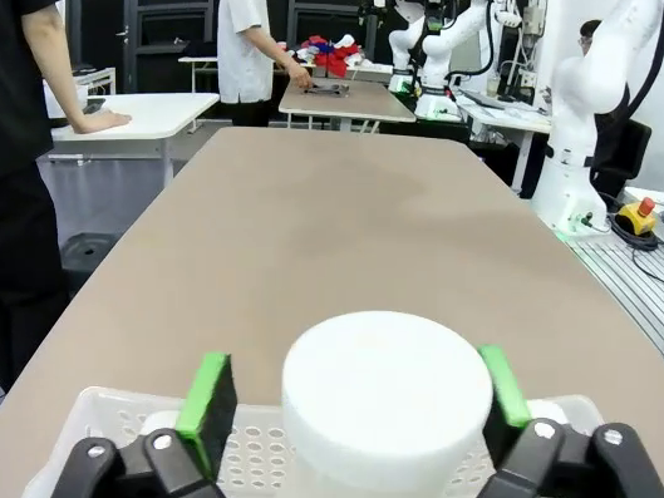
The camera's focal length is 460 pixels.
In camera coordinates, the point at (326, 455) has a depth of 3.5 inches.
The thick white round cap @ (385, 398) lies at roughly 3.8 inches from the camera.
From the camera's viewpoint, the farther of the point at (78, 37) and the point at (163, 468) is the point at (78, 37).
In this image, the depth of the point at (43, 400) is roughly 11.1 inches.
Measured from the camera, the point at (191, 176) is 28.6 inches away.
